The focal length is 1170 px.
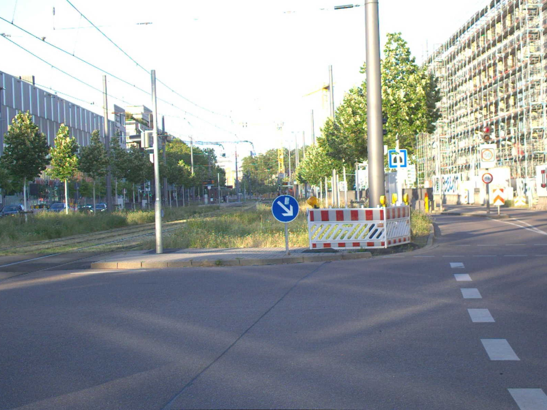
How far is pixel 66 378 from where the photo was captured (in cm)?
979

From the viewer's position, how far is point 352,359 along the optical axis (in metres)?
10.5

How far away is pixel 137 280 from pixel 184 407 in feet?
39.9

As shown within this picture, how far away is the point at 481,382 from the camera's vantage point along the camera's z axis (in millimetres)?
9240

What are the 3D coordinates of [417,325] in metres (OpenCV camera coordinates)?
(1.62, 1.35, 13.23)

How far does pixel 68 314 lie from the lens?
1472 cm

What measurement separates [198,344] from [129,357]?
1.10 m

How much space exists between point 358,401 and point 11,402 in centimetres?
254

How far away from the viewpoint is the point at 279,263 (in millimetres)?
24473

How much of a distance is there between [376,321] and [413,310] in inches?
53.3

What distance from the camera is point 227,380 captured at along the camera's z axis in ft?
31.2

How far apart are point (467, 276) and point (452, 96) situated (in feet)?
44.7

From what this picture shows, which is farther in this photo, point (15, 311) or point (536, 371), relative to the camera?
point (15, 311)

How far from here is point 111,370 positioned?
33.0ft

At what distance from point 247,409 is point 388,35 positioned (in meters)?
20.8

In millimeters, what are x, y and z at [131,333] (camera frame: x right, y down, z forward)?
(-1558, 1400, 12820)

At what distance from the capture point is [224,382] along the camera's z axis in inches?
371

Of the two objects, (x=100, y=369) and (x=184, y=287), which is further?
(x=184, y=287)

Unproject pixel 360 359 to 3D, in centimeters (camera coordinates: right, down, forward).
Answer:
(79, 139, 1056)

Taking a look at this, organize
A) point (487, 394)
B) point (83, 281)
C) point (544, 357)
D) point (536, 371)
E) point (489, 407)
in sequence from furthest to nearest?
point (83, 281)
point (544, 357)
point (536, 371)
point (487, 394)
point (489, 407)

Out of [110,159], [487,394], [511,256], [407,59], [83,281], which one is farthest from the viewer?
[110,159]

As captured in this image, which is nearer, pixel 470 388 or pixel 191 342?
pixel 470 388

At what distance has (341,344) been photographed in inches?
458
